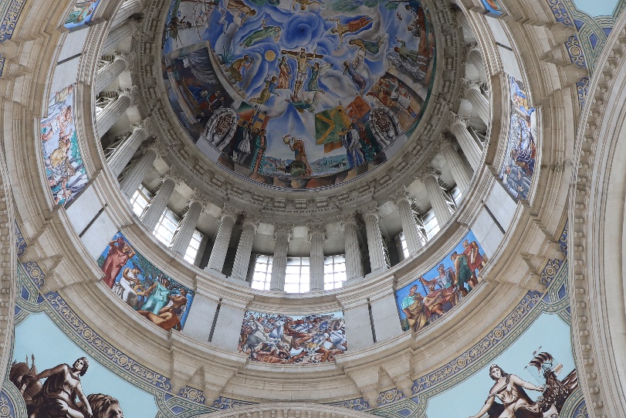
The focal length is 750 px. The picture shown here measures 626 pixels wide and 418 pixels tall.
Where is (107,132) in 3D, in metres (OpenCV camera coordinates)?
(-6.56, -2.44, 23.66)

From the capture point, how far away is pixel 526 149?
17412 mm

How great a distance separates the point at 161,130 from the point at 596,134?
14.8 m

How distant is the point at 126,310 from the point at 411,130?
12949 millimetres

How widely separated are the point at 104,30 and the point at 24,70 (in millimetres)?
3815

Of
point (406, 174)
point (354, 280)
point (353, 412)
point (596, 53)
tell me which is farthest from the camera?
point (406, 174)

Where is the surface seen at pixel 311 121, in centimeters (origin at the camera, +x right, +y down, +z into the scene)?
(-7, -342, 2942)

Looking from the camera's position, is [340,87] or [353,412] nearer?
[353,412]

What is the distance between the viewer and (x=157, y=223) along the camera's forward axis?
22.4 metres

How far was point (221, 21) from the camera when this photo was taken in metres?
28.1

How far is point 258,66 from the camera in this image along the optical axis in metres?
29.5

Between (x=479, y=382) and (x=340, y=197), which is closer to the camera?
(x=479, y=382)

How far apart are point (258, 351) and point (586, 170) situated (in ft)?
29.3

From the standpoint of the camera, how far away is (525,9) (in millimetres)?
15128

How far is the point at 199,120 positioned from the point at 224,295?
31.2 ft

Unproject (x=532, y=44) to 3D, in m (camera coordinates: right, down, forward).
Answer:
(4.47, -3.36, 15.58)

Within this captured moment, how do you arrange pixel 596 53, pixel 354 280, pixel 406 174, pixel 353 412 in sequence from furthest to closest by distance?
pixel 406 174
pixel 354 280
pixel 353 412
pixel 596 53

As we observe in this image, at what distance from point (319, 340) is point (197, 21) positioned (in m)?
13.7

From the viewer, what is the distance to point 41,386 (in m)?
16.2

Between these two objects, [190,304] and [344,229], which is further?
[344,229]

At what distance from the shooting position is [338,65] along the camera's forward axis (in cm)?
2930

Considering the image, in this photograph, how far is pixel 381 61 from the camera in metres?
28.7

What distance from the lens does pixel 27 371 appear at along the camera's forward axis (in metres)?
16.1
